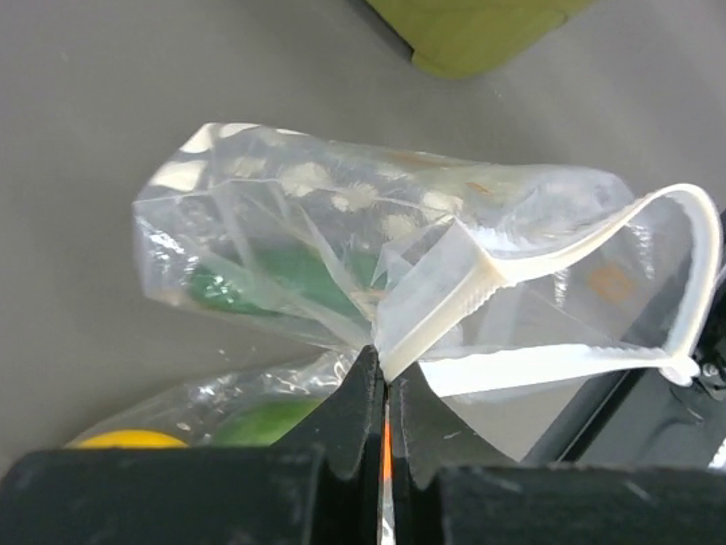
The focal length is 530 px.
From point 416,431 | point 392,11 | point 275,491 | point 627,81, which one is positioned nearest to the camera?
point 275,491

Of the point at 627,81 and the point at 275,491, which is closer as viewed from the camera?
the point at 275,491

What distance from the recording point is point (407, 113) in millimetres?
417

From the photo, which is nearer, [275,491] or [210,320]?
[275,491]

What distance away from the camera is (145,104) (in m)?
0.353

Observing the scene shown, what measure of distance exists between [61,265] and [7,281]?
0.097ft

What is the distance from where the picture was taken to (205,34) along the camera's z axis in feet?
1.220

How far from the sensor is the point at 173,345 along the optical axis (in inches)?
13.42

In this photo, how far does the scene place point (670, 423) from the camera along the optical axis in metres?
0.467

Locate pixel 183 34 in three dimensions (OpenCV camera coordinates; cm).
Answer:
(-12.3, -16.3, 36.7)

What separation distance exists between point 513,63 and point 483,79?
0.120 ft

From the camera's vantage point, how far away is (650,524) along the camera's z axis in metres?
0.030

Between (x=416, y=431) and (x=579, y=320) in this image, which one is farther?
(x=579, y=320)

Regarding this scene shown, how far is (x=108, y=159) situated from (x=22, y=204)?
0.185ft

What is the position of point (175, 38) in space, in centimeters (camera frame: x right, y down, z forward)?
(-12.7, -15.9, 36.4)

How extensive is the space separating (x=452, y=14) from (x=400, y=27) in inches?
2.24

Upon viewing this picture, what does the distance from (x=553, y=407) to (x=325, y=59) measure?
13.18 inches

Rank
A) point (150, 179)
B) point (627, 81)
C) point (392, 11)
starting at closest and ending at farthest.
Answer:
point (150, 179) < point (392, 11) < point (627, 81)

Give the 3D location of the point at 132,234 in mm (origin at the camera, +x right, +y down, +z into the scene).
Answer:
(-148, -24, 341)

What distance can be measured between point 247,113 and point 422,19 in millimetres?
138

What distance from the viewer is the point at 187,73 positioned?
36.5cm

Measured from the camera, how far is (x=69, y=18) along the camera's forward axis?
13.54 inches

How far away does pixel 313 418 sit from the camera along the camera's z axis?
9.3 centimetres
